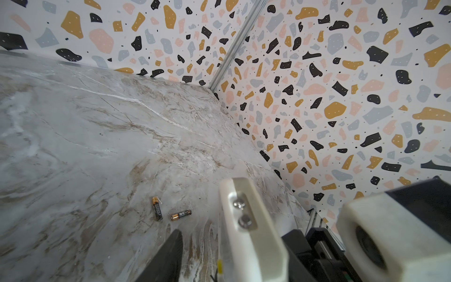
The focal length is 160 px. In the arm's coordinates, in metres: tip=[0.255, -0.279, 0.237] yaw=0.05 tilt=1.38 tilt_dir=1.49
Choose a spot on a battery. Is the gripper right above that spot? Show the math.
Battery: pixel (185, 213)
Spot straight below the gripper: (221, 239)
Gap right in the image ≈ 0.051 m (measured parallel to the ground, though from here the point appears left of the landing spot)
Gap up in the image ≈ 0.135 m
Image right, in the arm's axes = (cos(yaw), sin(yaw)) = (cos(0.05), sin(0.05)) = (0.999, 0.050)
Image up, in the arm's axes = (-sin(yaw), cos(yaw)) = (-0.050, 0.999)
Move = gap right * image right + gap up * image up = 0.051 * (0.999, 0.050) + 0.135 * (-0.050, 0.999) = (0.044, 0.137) m
New position = tip + move = (0.255, -0.279) + (0.044, 0.137) = (0.299, -0.142) m
Length of the move = sqrt(0.044^2 + 0.137^2) = 0.144 m
Lined up (within 0.02 m)? 0.144 >= 0.02, so no
